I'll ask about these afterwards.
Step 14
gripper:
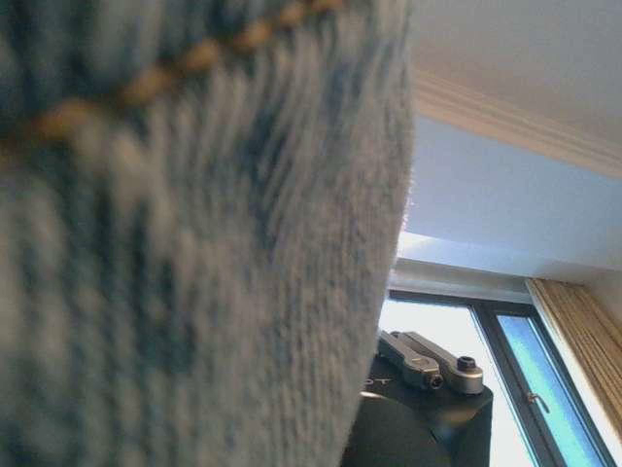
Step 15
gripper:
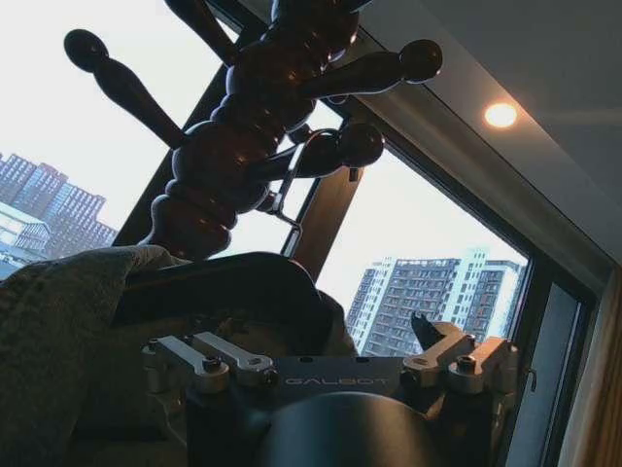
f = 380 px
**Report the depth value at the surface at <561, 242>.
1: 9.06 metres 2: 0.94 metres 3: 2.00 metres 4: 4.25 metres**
3

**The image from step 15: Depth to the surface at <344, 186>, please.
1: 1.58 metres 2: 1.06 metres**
1

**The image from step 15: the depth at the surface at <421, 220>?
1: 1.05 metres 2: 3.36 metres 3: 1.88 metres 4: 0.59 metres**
3

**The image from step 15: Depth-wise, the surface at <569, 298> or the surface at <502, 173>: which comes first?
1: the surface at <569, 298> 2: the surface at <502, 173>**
2

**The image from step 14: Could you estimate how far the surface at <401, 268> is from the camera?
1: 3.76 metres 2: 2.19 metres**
2

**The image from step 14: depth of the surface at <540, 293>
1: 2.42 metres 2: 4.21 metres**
1

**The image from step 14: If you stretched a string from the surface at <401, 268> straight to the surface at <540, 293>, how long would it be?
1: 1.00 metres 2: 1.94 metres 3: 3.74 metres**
1

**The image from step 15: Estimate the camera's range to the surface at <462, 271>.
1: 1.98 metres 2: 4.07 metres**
1

